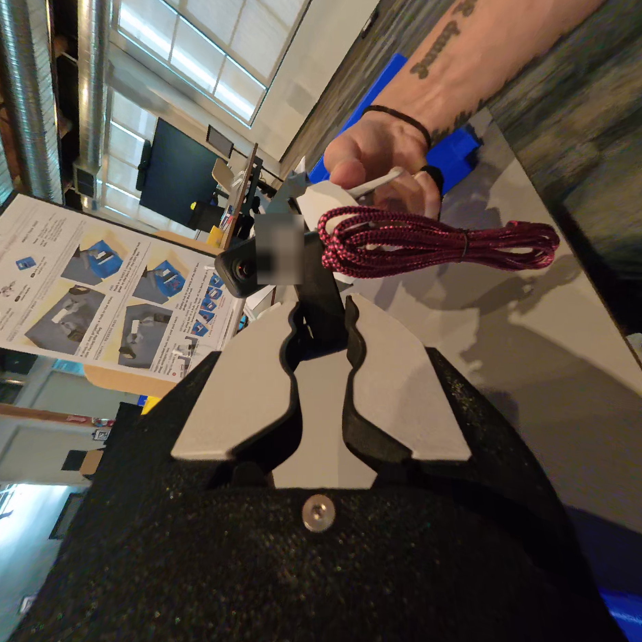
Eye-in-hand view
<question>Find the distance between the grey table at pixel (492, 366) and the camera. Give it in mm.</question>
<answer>245mm</answer>
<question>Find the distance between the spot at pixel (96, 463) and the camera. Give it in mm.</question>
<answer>4071mm</answer>
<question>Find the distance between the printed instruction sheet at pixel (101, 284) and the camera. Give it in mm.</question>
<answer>535mm</answer>
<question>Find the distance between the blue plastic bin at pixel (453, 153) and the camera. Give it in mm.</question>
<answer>316mm</answer>
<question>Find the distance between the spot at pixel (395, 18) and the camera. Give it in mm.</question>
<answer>3051mm</answer>
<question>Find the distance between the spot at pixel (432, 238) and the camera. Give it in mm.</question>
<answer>127mm</answer>
